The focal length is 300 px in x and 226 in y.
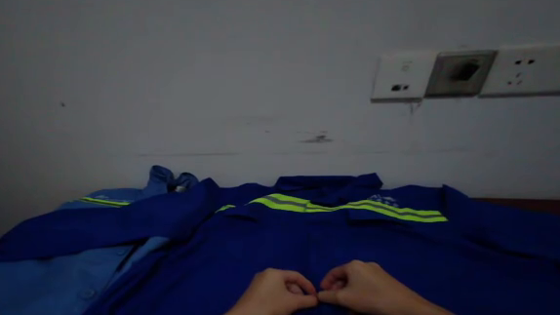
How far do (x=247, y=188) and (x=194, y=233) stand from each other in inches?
9.82

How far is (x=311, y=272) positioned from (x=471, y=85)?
1.616 feet

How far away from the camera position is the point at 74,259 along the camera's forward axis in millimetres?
401

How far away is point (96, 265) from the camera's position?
379 millimetres

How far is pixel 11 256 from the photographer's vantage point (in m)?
0.42

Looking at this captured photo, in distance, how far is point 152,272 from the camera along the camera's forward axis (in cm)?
36.7

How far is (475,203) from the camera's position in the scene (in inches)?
24.50

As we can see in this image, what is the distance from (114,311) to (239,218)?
0.29m

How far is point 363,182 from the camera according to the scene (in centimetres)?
67.3

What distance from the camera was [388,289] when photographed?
29.3cm

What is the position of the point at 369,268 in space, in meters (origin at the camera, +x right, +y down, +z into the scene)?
(0.099, 0.161, 0.321)

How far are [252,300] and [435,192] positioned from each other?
50.7 centimetres

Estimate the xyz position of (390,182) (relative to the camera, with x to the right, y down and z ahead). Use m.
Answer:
(0.230, 0.076, 0.680)

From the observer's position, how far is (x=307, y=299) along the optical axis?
31.9 cm

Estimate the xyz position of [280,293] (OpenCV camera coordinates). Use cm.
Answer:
(0.3, 20.1, 30.9)

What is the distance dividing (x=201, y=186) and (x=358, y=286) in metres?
0.45

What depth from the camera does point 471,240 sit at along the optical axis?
0.49m
